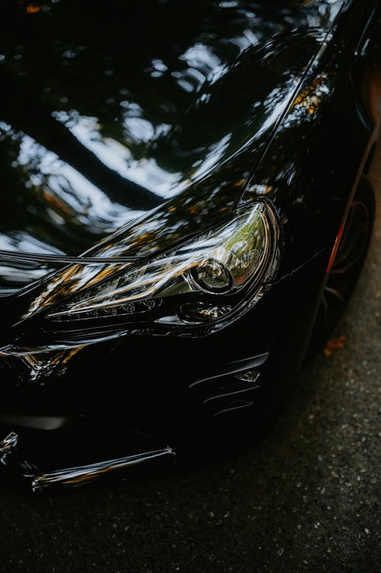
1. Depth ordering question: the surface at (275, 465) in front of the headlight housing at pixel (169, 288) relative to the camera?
No.
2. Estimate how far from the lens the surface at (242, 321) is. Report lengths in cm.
157.8 centimeters.
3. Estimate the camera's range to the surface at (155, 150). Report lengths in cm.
It's roughly 172.3 centimeters from the lens.
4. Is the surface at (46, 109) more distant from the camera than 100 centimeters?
Yes.
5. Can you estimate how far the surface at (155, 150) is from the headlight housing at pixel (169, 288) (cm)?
My estimate is 35.6 centimeters.
